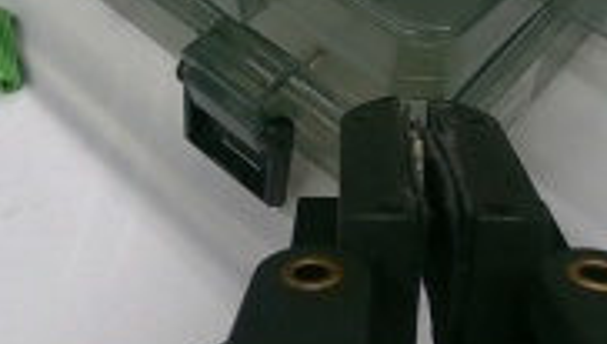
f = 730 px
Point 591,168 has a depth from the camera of 14.9 centimetres.
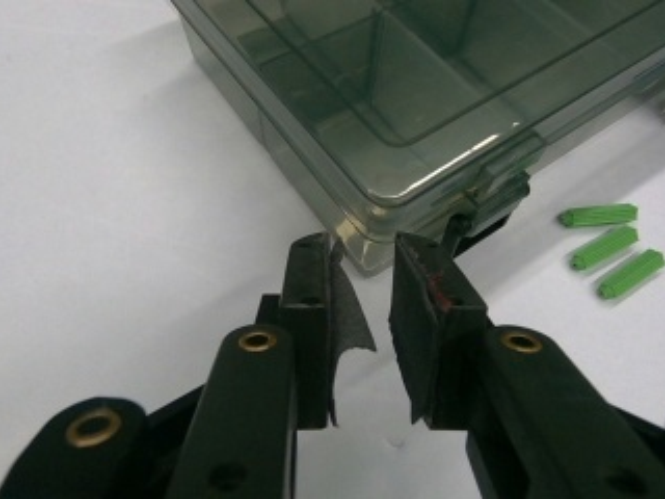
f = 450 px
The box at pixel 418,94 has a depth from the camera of 12.6 centimetres.
